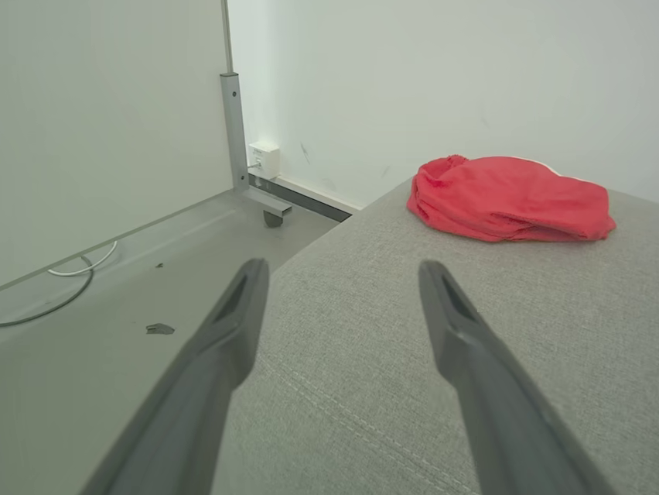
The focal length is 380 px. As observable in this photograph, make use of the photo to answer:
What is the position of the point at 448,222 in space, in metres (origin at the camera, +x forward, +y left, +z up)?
(0.372, -0.116, 0.024)

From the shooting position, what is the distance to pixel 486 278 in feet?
1.066

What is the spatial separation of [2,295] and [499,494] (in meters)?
1.048

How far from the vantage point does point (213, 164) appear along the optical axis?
3.146 feet

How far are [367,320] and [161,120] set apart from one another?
0.735 m

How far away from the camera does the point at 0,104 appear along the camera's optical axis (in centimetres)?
59.7

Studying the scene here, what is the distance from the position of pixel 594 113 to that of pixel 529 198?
0.388m

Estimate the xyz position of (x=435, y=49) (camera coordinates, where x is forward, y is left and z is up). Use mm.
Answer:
(715, -206, 385)

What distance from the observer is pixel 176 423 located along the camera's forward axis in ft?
0.204

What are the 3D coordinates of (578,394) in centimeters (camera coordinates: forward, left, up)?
(24.0, -15.9, -9.4)

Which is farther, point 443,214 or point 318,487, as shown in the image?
point 443,214

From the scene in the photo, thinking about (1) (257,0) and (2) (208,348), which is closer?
(2) (208,348)

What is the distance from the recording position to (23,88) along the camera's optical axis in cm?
61.2

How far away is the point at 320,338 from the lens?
0.290 m

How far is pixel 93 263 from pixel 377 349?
863mm

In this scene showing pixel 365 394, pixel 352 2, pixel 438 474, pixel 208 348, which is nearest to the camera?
pixel 208 348

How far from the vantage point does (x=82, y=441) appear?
1.782 feet

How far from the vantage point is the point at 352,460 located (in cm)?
23.3

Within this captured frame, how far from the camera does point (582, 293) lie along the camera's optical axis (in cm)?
30.4

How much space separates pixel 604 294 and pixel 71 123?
0.852 metres

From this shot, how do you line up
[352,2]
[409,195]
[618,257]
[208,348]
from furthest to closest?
[352,2] > [409,195] > [618,257] > [208,348]

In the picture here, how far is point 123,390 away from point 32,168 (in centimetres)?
43.7

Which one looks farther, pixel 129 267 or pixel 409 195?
pixel 129 267
